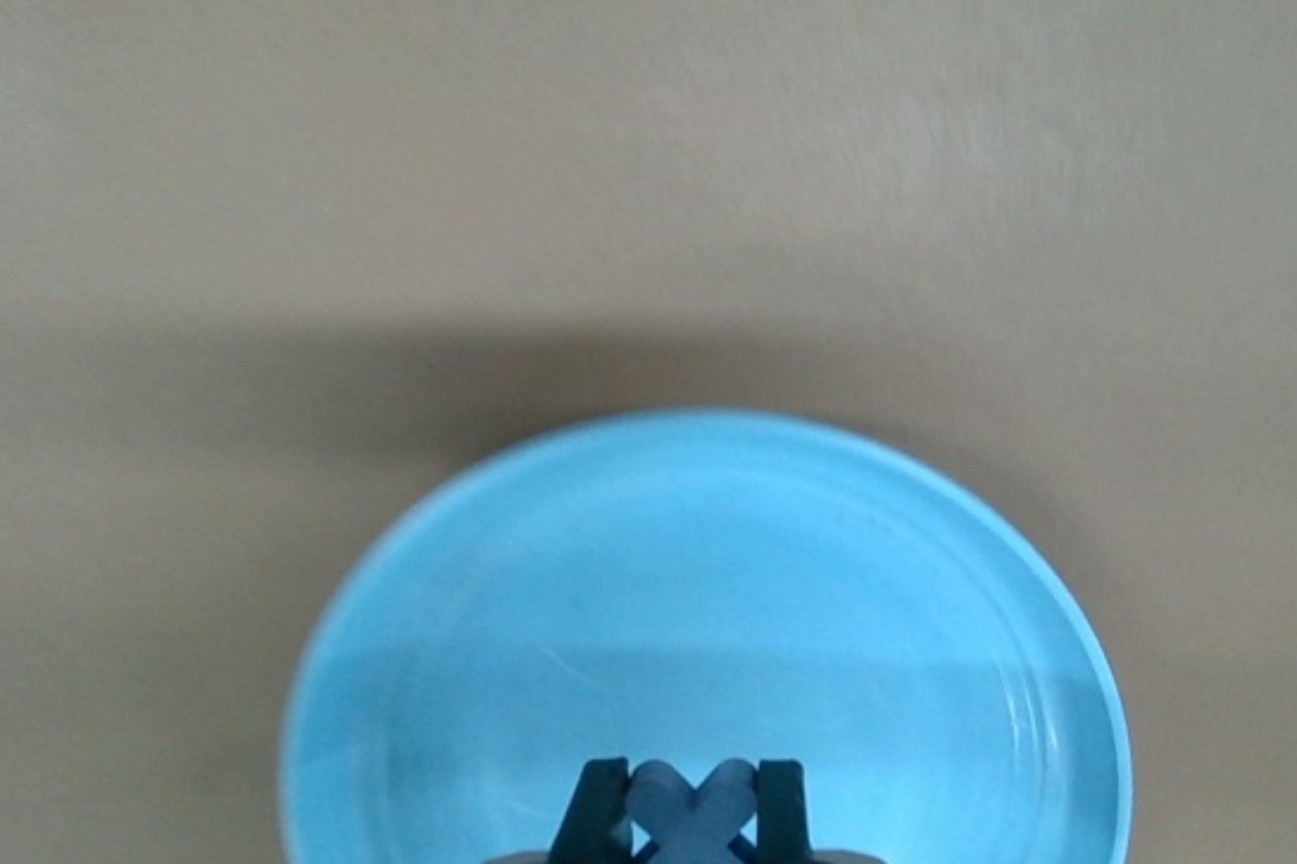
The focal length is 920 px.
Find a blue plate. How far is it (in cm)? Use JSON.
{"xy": [691, 591], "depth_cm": 22.0}
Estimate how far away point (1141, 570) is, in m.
0.225
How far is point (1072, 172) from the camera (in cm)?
20.3
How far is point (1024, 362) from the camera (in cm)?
21.3
